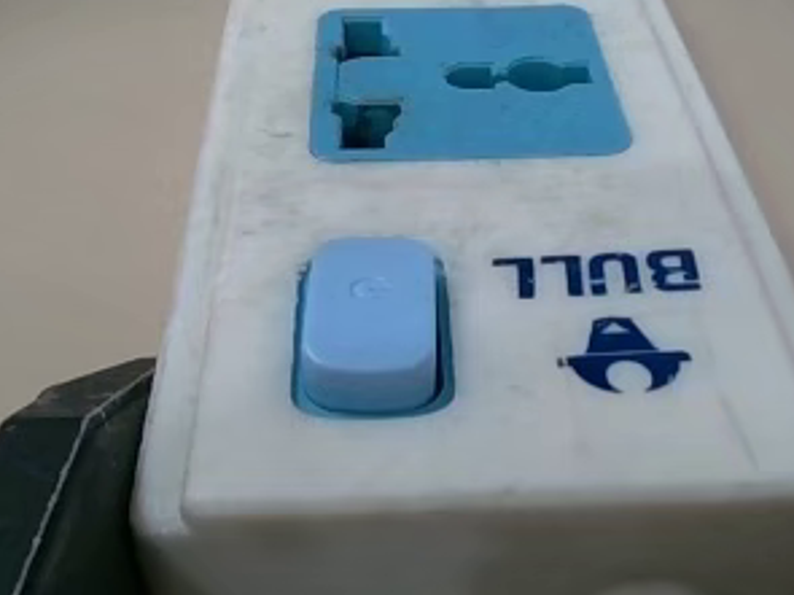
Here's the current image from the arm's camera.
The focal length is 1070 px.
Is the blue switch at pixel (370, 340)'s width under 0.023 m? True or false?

True

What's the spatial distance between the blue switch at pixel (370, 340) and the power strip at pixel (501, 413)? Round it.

0.01 m

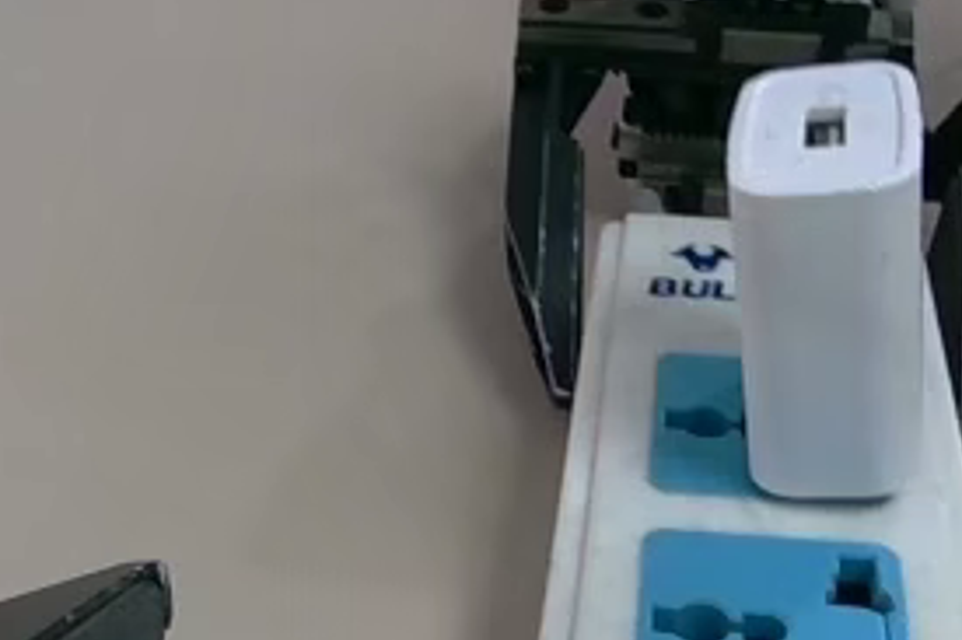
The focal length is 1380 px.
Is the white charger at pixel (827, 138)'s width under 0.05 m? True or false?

True

